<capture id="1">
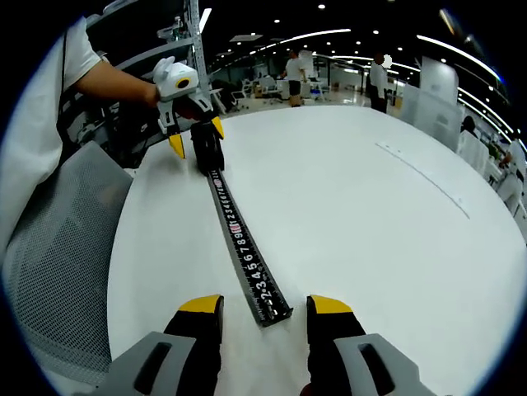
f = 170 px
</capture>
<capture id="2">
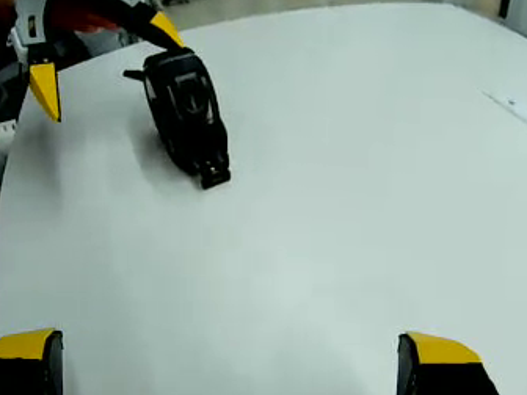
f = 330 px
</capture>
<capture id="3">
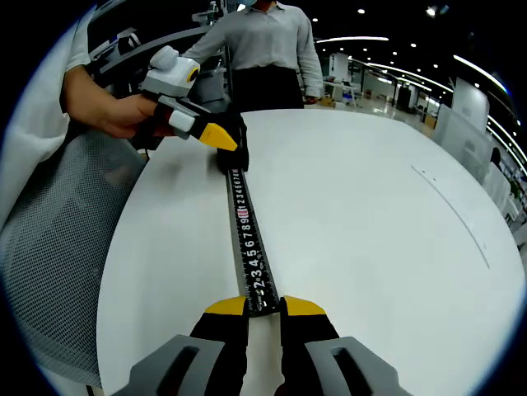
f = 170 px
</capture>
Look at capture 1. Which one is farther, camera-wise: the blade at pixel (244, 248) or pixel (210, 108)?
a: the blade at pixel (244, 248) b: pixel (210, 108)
b
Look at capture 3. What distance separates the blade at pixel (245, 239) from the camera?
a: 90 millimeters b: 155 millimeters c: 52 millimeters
b
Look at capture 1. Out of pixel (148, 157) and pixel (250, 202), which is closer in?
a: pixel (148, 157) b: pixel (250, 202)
b
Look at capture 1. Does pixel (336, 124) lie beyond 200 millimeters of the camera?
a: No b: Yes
b
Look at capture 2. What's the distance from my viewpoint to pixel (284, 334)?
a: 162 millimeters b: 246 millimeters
a
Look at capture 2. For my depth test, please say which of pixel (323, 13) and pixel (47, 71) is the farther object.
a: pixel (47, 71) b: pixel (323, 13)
b
